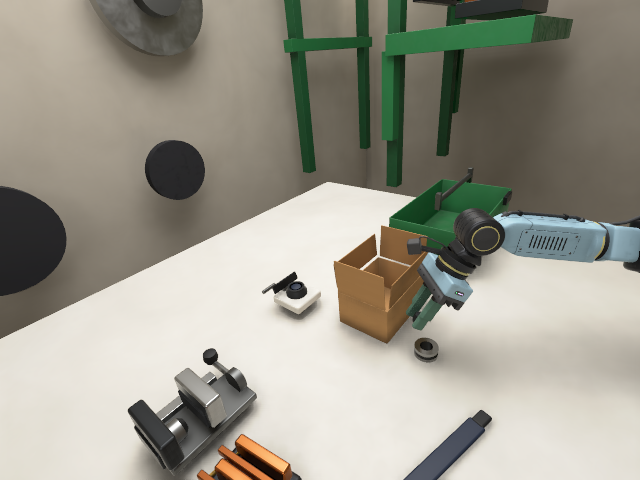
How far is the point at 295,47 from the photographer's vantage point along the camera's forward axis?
1.791 metres

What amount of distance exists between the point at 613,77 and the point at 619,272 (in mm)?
1477

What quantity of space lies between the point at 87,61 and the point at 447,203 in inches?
57.96

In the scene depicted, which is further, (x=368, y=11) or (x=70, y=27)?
(x=368, y=11)

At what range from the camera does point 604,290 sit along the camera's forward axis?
32.84 inches

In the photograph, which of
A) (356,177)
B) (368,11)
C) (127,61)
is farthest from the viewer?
(356,177)

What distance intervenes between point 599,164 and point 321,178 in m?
1.703

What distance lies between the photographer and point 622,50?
1.704 m

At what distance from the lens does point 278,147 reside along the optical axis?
2.134 metres

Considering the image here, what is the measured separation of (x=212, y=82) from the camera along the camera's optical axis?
1.692m

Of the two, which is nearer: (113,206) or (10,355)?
(10,355)

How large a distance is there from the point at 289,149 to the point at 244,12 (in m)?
0.770

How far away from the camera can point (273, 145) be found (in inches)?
82.60

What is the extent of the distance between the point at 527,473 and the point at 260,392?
453 mm

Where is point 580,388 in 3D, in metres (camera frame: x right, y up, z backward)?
(0.469, -0.267, -0.608)

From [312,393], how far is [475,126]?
2.218m

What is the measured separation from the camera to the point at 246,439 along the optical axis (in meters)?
0.500

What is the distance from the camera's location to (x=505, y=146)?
7.270ft

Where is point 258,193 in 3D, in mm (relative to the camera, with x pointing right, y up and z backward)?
(-381, 288, -2098)

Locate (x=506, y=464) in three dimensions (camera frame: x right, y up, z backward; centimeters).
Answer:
(28.1, -33.8, -50.9)

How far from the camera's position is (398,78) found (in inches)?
59.97

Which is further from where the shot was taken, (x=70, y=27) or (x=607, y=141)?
(x=607, y=141)

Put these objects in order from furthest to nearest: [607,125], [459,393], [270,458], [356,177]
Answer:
1. [356,177]
2. [607,125]
3. [459,393]
4. [270,458]
